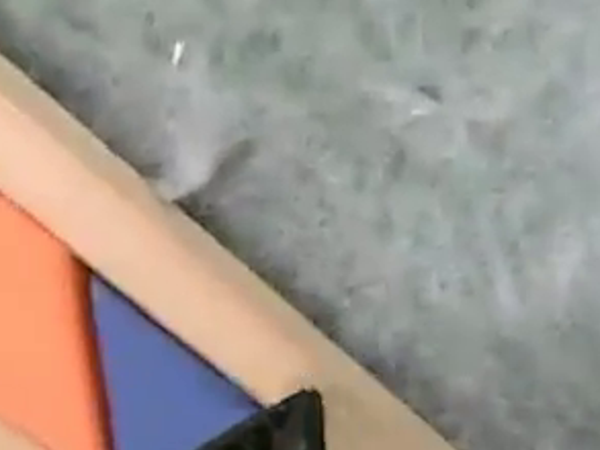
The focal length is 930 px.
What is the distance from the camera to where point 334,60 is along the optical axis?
0.433 feet

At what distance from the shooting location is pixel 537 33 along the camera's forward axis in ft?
0.425

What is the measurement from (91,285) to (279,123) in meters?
0.035

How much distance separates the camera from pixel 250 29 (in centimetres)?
13.2

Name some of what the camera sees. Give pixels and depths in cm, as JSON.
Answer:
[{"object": "square wooden tray", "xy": [13, 146], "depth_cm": 12.6}]

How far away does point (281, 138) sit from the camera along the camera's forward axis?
13.6 cm

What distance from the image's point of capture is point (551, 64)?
13.1 centimetres

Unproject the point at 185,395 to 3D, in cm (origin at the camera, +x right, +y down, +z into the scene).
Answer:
(-1.7, 2.5, 13.8)

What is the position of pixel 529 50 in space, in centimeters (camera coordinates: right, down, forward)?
(3.2, -2.5, 13.0)

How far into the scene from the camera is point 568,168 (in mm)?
135

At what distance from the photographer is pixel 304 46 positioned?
0.132 meters

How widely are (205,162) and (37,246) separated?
26 millimetres

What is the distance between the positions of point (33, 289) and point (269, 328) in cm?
3.3

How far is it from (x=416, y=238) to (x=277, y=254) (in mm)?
21

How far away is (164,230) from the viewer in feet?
0.428
